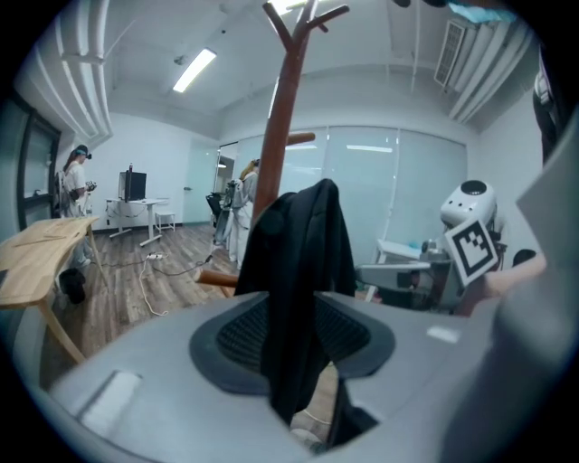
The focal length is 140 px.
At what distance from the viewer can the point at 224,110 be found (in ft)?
10.219

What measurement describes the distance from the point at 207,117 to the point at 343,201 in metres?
4.298

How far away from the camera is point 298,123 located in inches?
88.78

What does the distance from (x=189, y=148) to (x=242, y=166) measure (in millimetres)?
1665

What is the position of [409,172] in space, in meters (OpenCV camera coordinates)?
(1.698, -0.790, 1.523)

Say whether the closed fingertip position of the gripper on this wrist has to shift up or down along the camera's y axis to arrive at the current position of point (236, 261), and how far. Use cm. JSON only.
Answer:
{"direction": "down", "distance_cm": 50.9}

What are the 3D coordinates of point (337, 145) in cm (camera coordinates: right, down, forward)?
(77.0, -135.1, 198.8)

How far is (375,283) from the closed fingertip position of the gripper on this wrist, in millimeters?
128

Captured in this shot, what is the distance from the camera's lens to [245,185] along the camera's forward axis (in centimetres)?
170.9

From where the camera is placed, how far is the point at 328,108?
1952mm

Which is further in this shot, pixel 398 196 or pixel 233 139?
pixel 233 139

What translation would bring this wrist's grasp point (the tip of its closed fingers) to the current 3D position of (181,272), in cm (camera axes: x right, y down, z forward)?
(-146.2, 55.3, 137.2)

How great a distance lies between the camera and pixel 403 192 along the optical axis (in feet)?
5.259

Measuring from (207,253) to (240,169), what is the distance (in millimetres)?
2098

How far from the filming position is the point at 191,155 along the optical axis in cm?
293.0

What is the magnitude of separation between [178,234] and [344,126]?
4.046 metres

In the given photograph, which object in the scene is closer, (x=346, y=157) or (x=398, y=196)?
(x=398, y=196)

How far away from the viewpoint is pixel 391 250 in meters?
1.309

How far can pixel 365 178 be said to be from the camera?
1845mm

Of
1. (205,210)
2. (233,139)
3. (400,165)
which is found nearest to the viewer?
(400,165)

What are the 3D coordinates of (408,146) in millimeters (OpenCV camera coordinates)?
(1735, -1188, 1473)

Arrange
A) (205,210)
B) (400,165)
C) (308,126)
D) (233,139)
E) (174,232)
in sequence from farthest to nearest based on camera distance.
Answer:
(205,210) > (233,139) > (174,232) > (308,126) > (400,165)

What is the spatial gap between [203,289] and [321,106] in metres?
3.402

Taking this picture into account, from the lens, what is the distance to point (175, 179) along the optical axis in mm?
2761

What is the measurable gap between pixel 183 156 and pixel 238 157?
1507mm

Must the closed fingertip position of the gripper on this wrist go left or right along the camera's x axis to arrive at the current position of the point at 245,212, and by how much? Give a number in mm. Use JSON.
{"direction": "left", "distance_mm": 618}

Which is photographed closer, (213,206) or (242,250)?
(242,250)
